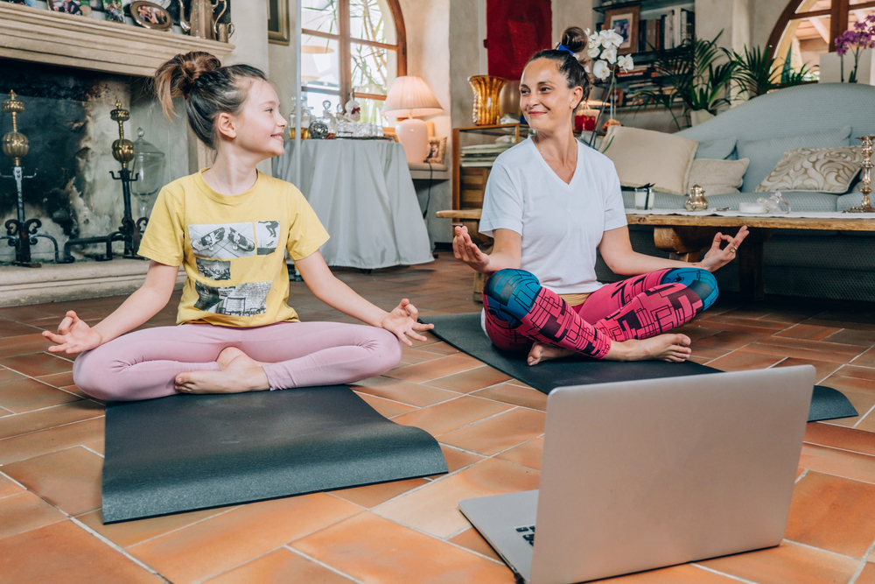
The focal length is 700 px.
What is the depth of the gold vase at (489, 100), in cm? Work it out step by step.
Endpoints: (486, 74), (486, 125)
True size ≈ 37.5 cm
Size in pixels = 125 - 74 = 51 px
Distance = focal length · true size / size in pixels = 700 · 37.5 / 51 = 514.7 cm
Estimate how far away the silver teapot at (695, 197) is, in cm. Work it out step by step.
Endpoints: (695, 183), (695, 211)
True size ≈ 10.7 cm
Size in pixels = 211 - 183 = 28 px
Distance = focal length · true size / size in pixels = 700 · 10.7 / 28 = 267.5 cm
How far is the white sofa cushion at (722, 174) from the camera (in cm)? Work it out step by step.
Endpoints: (689, 174), (744, 173)
True size ≈ 28.8 cm
Size in pixels = √((744 - 689)² + (174 - 173)²) = 55 px
Distance = focal length · true size / size in pixels = 700 · 28.8 / 55 = 366.5 cm
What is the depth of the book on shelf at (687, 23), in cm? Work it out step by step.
Endpoints: (681, 8), (681, 43)
True size ≈ 26.9 cm
Size in pixels = 43 - 8 = 35 px
Distance = focal length · true size / size in pixels = 700 · 26.9 / 35 = 538.0 cm
